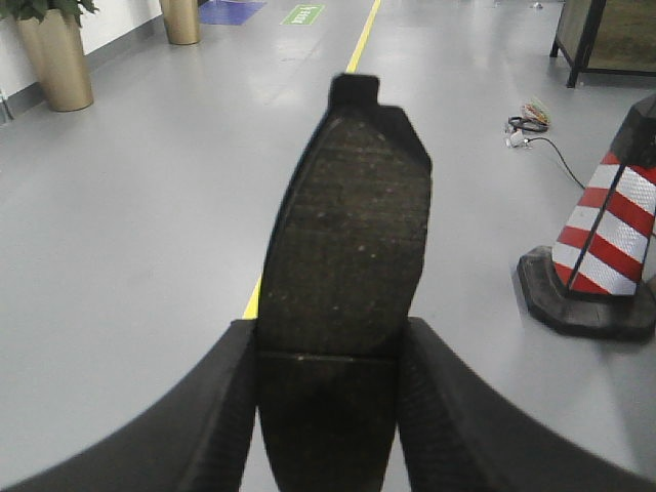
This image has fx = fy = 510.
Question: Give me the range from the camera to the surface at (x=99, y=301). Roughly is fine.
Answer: 5 feet

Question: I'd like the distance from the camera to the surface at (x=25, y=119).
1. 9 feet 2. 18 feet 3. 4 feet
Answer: 1

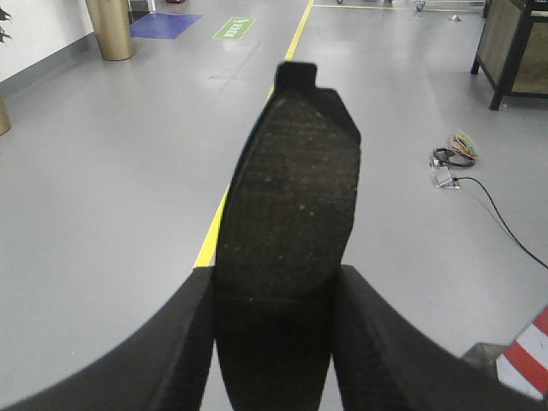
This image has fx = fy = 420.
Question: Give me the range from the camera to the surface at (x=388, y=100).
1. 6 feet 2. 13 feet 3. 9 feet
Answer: 3

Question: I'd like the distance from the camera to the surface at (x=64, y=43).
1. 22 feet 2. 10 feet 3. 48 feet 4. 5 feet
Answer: 2

